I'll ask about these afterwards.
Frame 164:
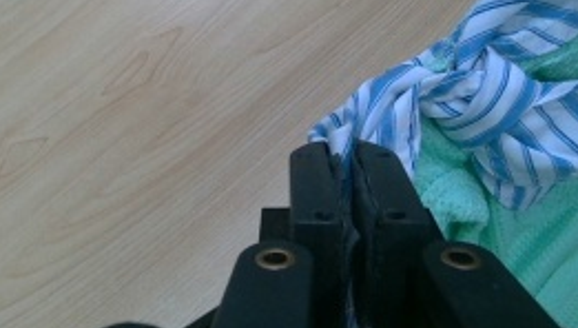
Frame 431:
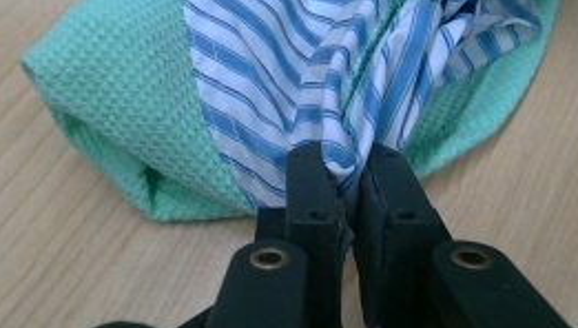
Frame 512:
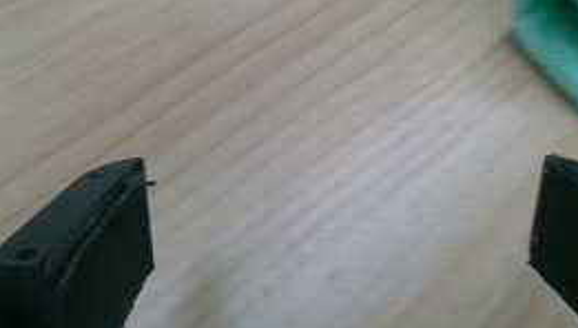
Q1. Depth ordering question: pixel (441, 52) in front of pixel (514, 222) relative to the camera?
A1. no

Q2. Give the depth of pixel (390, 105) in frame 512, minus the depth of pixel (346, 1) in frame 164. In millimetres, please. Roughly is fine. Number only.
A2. -140

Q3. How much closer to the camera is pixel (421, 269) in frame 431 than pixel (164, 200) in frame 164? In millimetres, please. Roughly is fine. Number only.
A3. 160

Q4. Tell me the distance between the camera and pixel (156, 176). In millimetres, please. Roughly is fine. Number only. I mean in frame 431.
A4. 136

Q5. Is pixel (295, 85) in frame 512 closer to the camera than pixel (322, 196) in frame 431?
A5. no

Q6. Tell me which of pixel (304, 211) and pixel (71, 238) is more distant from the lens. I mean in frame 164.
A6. pixel (71, 238)

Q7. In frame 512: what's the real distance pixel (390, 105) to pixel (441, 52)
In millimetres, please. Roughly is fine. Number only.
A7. 27

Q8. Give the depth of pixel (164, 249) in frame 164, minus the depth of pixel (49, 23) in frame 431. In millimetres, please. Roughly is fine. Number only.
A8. 55

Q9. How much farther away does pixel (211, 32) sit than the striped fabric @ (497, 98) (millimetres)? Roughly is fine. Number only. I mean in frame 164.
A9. 180

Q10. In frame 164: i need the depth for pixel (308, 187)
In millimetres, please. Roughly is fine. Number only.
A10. 85

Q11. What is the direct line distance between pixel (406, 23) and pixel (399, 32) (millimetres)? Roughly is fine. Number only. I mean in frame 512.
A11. 4

